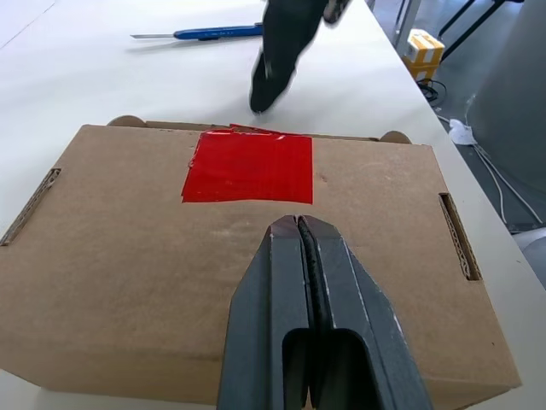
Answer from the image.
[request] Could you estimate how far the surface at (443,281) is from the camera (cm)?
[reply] 10.1 cm.
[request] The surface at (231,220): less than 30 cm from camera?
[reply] Yes.
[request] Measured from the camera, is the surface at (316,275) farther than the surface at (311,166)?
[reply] No.
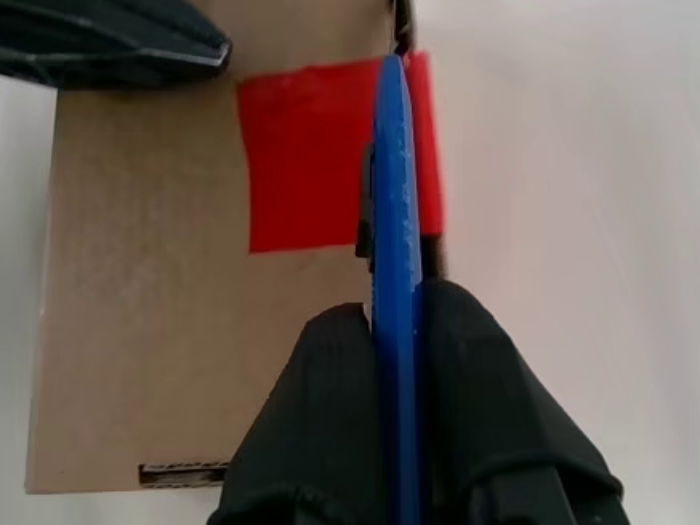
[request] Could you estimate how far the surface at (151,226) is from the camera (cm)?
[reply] 13.3 cm.
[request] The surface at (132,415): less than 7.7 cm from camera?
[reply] No.
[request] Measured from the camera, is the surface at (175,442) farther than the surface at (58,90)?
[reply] No.
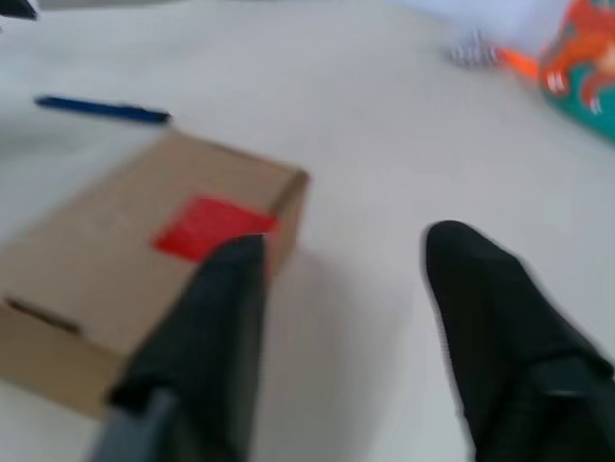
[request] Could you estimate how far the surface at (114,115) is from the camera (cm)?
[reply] 39.0 cm.
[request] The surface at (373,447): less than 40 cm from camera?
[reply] Yes.
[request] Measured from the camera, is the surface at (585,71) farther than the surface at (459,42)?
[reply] No.
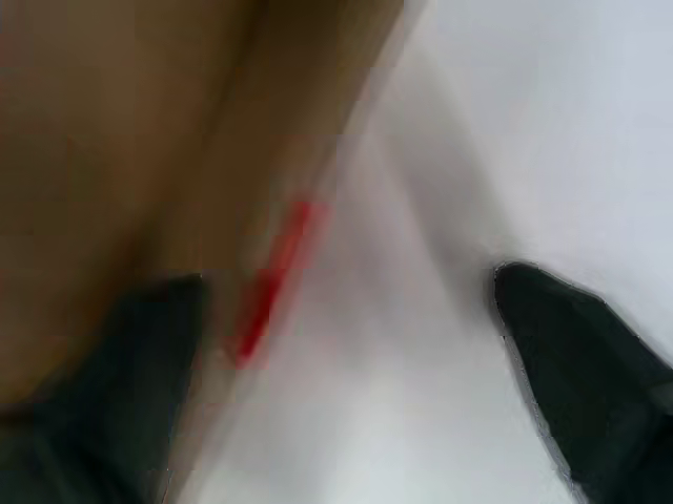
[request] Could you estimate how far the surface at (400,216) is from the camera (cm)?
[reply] 10.6 cm.
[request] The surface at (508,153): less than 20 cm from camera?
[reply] Yes.
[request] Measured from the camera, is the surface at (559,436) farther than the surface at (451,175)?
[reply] No.
